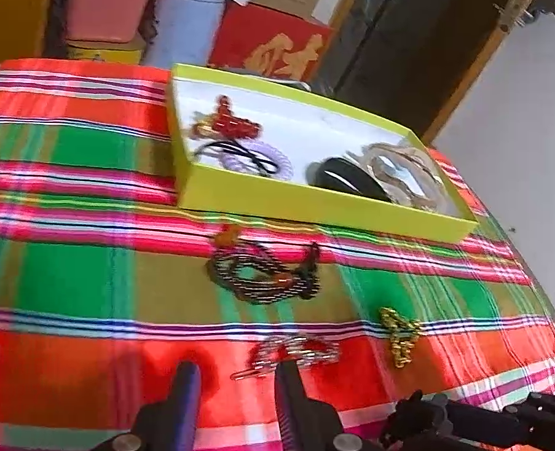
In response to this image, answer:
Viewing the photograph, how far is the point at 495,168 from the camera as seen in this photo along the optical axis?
1748 mm

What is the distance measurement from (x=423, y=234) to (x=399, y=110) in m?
1.99

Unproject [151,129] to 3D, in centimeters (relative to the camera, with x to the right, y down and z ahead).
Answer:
(-9.4, -7.5, 27.1)

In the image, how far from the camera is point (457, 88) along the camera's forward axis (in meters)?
1.12

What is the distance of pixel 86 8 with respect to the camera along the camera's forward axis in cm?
67.6

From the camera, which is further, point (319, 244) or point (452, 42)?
point (452, 42)

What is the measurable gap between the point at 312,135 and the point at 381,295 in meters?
0.18

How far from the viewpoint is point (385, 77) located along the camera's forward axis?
199.0cm

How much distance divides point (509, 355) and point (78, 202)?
0.35 m

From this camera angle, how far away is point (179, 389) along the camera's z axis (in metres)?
0.10

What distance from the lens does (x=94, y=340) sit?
0.14 m

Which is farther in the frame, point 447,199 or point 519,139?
point 519,139

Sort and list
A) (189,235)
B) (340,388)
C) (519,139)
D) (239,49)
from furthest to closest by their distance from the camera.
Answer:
(519,139)
(239,49)
(189,235)
(340,388)

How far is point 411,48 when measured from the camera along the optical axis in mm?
1875

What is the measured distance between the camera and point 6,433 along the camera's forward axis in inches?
3.84

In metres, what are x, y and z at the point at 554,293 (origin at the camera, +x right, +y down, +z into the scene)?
(1.352, 0.273, 1.452)

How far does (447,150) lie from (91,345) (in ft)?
7.21

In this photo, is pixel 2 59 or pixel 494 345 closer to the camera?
pixel 494 345

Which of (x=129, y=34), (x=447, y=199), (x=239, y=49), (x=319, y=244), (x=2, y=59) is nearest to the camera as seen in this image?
(x=319, y=244)

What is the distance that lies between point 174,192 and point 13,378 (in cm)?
14.9

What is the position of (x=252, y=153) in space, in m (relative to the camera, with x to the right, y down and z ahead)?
(-0.019, -0.057, 0.293)

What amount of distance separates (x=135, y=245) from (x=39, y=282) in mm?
56

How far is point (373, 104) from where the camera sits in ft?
6.94
